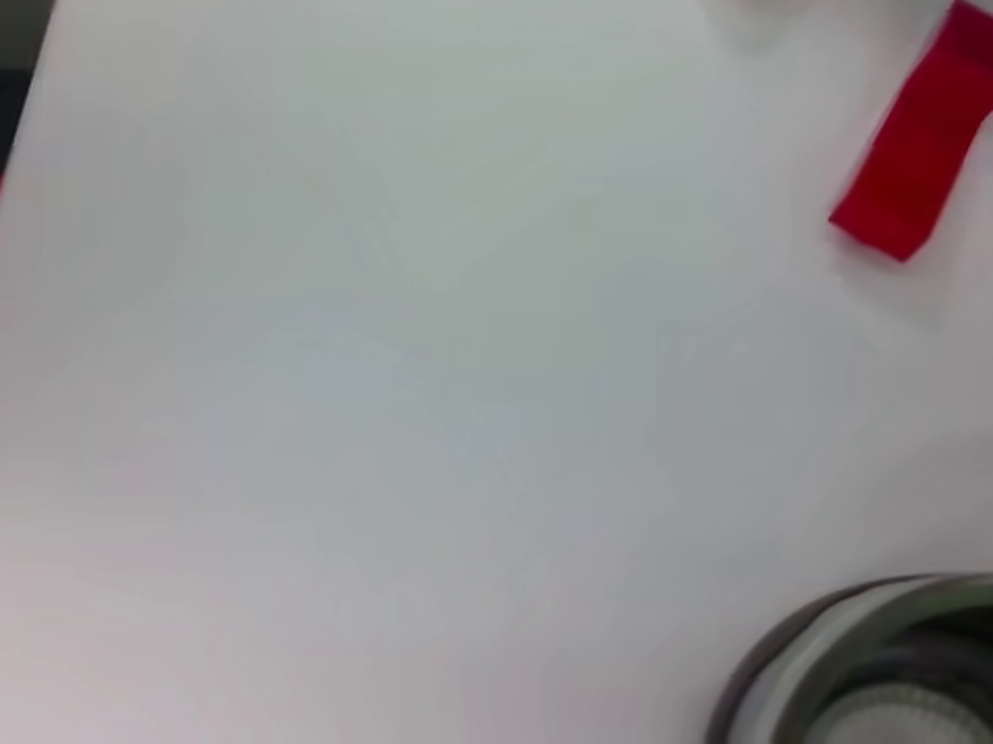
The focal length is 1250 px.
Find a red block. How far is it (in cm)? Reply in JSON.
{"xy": [892, 204], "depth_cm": 22.5}
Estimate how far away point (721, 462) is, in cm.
22.1
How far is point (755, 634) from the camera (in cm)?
21.4
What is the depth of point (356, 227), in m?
0.232
